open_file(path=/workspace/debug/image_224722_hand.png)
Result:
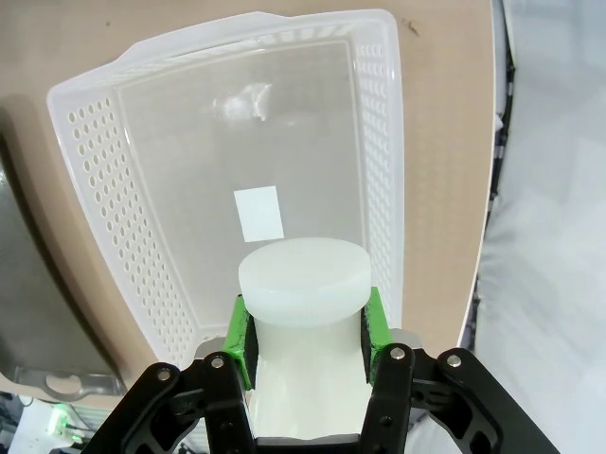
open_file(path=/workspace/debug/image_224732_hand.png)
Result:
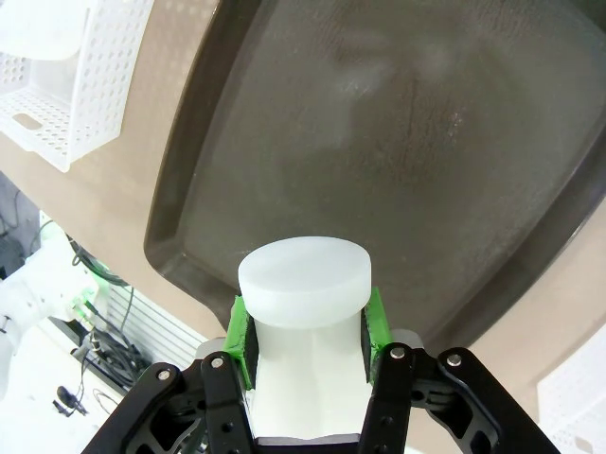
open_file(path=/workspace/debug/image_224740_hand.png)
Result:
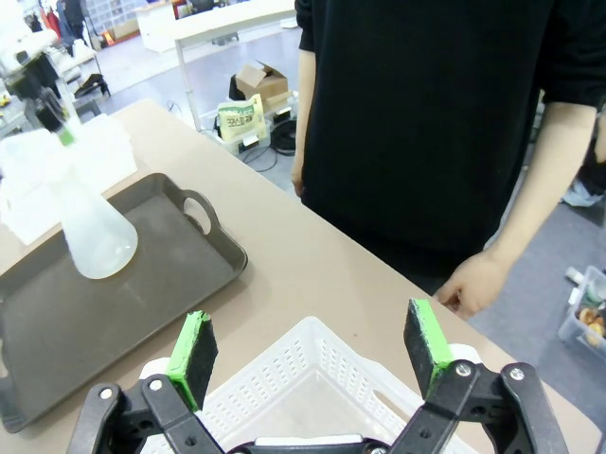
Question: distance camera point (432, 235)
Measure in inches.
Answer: 18.0

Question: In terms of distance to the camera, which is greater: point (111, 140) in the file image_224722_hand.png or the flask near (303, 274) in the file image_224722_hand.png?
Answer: point (111, 140) in the file image_224722_hand.png

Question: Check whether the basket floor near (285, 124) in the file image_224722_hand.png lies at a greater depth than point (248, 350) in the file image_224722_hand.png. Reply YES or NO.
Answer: YES

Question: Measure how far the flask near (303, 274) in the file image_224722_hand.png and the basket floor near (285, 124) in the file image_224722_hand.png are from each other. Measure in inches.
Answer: 6.3

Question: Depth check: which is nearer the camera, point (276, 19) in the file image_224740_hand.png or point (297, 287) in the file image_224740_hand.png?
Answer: point (297, 287) in the file image_224740_hand.png

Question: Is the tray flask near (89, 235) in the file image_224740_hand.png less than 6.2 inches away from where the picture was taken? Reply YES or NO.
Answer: NO

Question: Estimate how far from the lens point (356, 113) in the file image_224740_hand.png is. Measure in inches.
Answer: 16.1

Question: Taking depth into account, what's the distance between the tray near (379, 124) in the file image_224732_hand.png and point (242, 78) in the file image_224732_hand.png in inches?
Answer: 4.0

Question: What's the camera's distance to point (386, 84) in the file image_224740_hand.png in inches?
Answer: 14.2

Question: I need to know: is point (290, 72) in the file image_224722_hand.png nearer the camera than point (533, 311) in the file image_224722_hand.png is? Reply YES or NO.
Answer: YES

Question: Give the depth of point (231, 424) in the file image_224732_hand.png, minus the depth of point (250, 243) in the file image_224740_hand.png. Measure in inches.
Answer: -14.5

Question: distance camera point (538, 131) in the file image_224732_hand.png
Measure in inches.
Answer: 7.2

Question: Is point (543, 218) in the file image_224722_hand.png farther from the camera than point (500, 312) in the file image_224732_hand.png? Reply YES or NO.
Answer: YES

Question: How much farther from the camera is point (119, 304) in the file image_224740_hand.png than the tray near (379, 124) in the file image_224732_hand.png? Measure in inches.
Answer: 6.7

